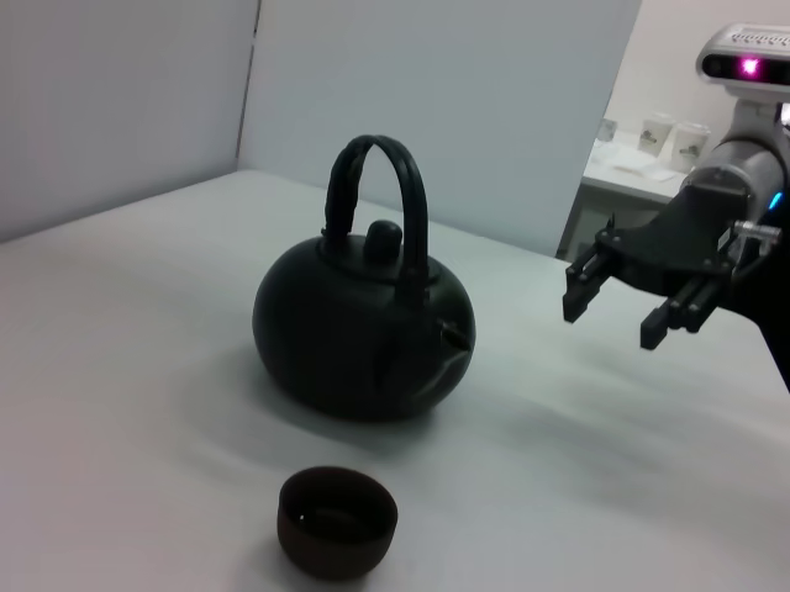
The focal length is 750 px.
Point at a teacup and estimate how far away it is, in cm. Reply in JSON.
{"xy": [336, 519], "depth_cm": 35.1}
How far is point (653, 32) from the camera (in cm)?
223.7
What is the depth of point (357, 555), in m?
0.30
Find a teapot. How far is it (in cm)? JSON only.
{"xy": [364, 326], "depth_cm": 39.6}
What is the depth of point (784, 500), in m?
0.46
